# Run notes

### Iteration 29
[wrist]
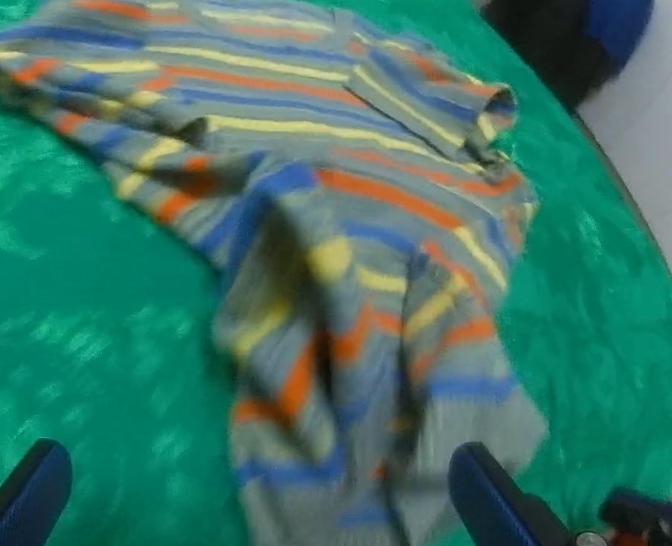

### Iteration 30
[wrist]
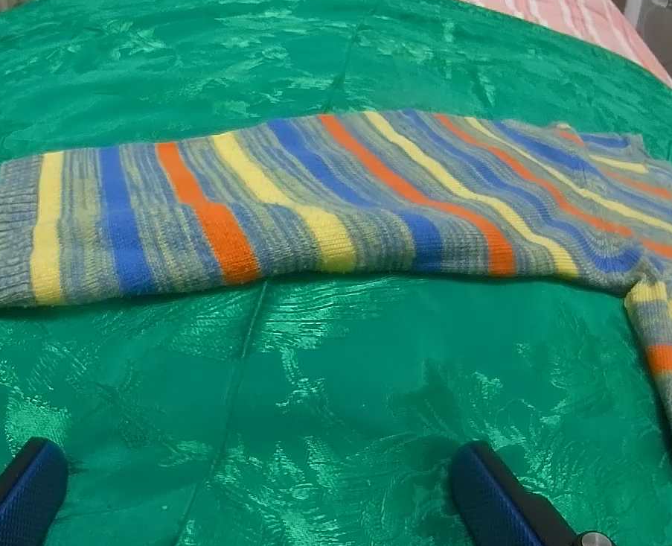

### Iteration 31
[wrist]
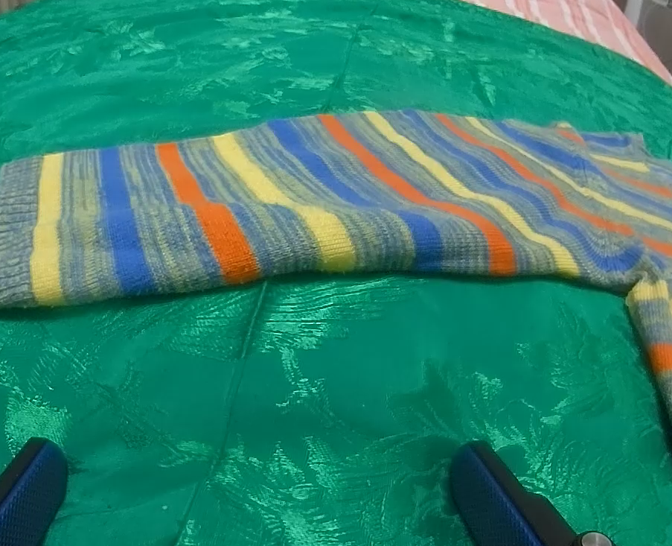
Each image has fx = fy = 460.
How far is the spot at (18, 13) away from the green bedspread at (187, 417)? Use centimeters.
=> 79.0 cm
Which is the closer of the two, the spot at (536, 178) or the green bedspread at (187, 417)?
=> the green bedspread at (187, 417)
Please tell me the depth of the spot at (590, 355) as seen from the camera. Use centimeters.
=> 13.2 cm
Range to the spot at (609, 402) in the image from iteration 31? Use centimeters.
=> 12.0 cm
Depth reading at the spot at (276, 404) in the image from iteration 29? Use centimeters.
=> 17.1 cm
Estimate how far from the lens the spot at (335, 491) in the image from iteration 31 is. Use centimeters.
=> 9.2 cm
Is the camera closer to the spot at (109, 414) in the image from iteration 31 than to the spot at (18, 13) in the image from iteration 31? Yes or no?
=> yes
